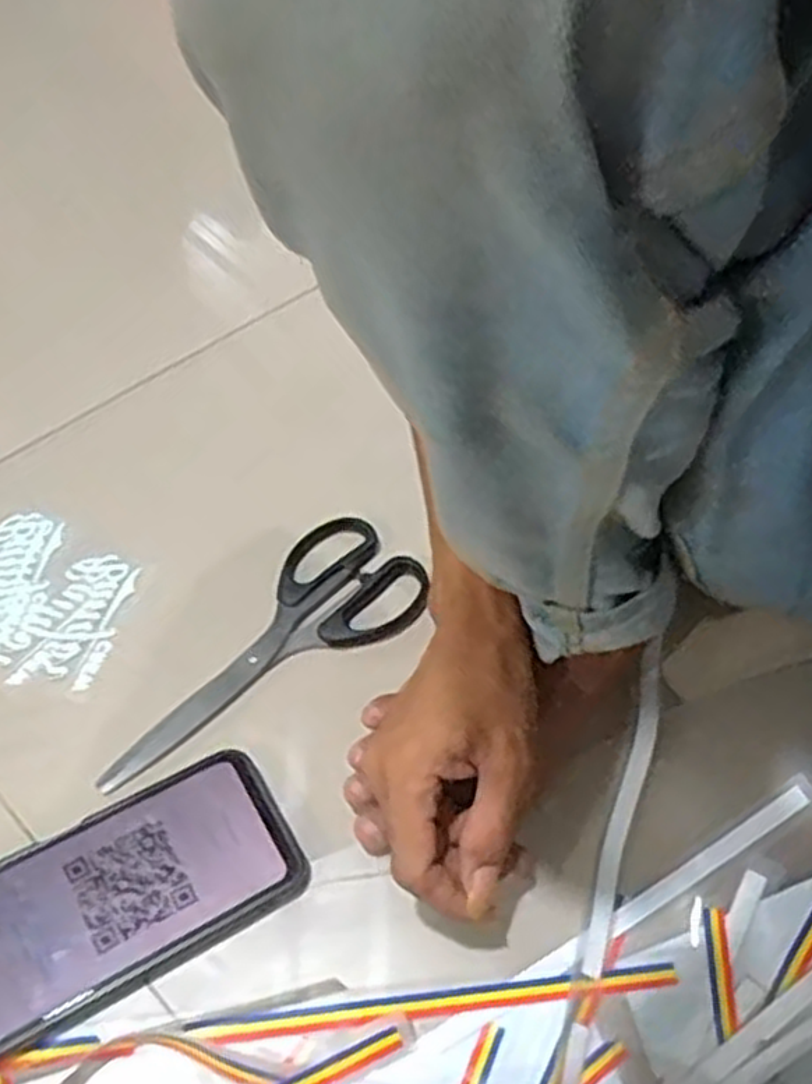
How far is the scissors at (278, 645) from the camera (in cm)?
50.3
